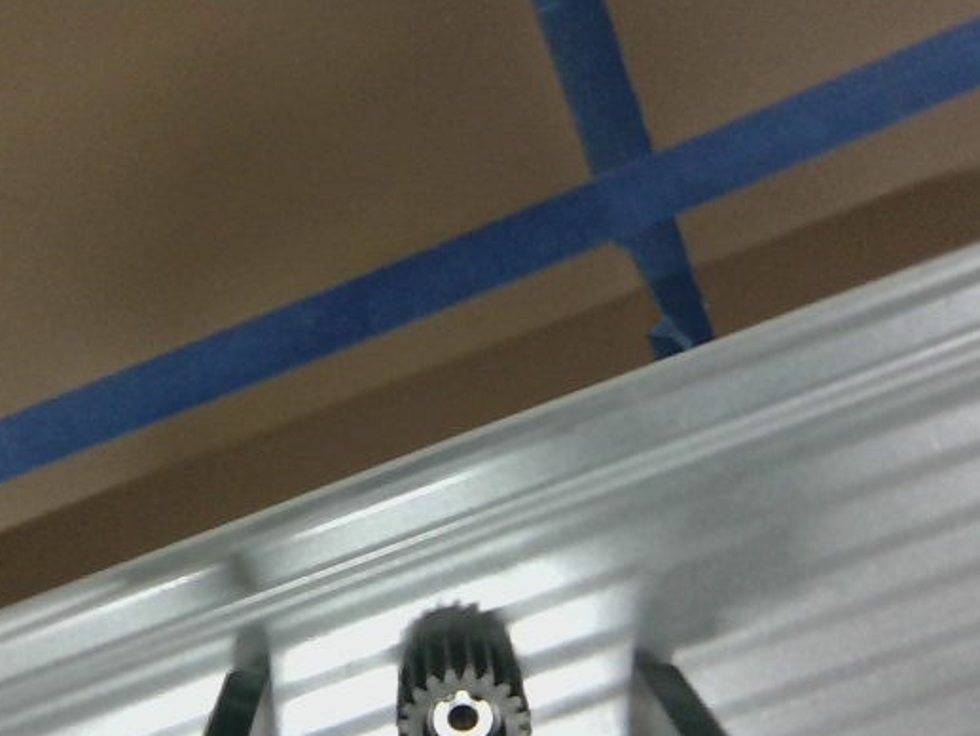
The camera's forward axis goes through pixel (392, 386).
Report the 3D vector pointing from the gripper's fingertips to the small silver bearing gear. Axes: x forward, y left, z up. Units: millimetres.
(-17, -1, 8)
